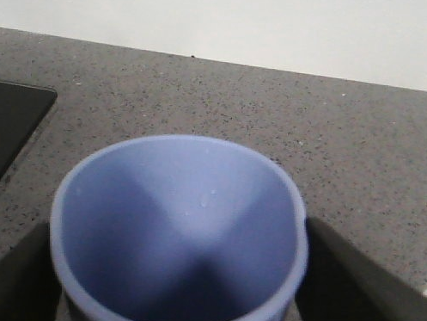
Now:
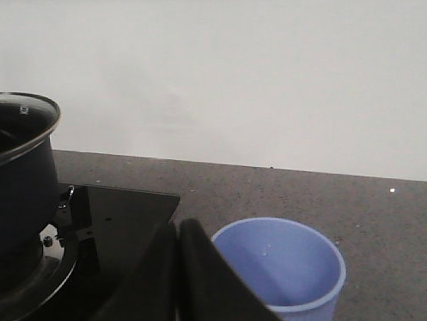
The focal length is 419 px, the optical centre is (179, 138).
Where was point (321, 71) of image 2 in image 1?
out of view
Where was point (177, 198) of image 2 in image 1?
[53, 94]
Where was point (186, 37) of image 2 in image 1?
out of view
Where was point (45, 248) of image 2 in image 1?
out of view
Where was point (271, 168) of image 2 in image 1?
[193, 57]
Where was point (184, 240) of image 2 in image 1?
on the gripper
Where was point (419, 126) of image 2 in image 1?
[391, 10]
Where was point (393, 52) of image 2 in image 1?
out of view
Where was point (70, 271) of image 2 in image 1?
out of view
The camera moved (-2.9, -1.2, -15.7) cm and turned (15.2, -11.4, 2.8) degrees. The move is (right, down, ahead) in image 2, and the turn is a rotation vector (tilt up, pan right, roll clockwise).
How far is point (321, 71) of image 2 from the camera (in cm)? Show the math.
Match in image 1: out of view, so can't triangulate
Depth by eye ≈ 51.2 cm
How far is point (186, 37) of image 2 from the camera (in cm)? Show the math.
Match in image 1: out of view, so can't triangulate
Depth by eye ≈ 54.3 cm
